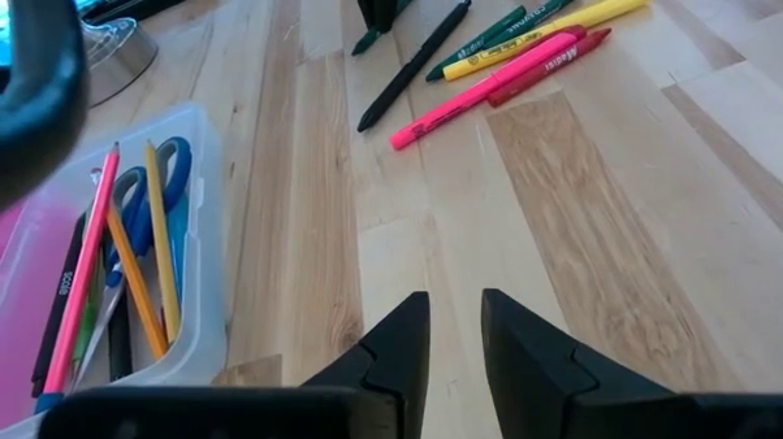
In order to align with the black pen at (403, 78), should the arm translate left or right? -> Left.
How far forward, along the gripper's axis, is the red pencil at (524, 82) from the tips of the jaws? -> 17.3 cm.
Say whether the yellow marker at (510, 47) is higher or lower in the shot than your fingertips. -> Higher.
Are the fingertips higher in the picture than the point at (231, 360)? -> Yes.
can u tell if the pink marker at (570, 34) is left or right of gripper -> Right.
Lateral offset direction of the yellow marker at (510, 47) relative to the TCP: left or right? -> Right.
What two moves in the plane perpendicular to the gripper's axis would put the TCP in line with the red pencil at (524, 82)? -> 5.3 cm right, 5.7 cm up.
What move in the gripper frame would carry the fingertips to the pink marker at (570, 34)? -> 8.1 cm right, 8.5 cm up, 18.6 cm forward.
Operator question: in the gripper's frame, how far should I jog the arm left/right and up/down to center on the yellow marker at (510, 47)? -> 4.8 cm right, 7.9 cm up.
